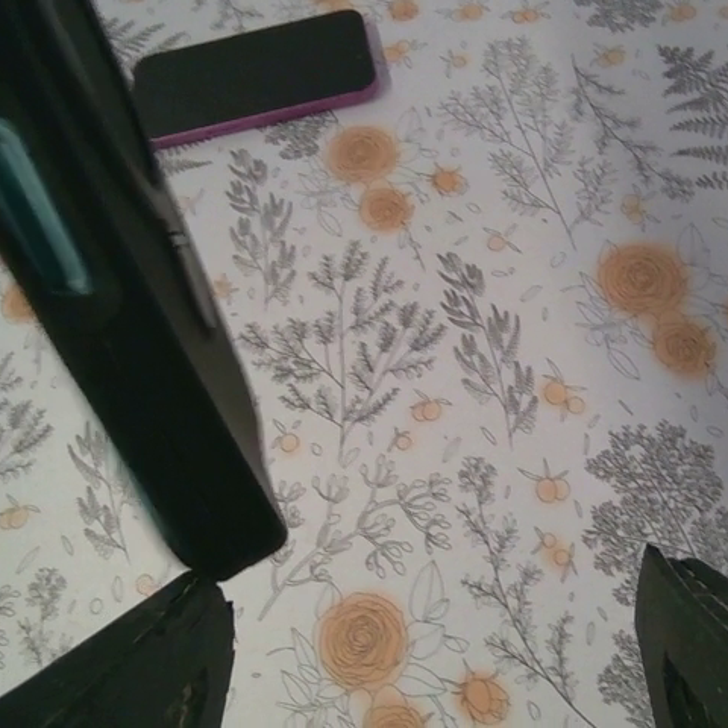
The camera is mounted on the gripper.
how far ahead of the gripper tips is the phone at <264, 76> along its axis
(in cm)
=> 35.4
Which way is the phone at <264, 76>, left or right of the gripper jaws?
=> left
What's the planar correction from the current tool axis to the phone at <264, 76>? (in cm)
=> left 11.4, up 6.4
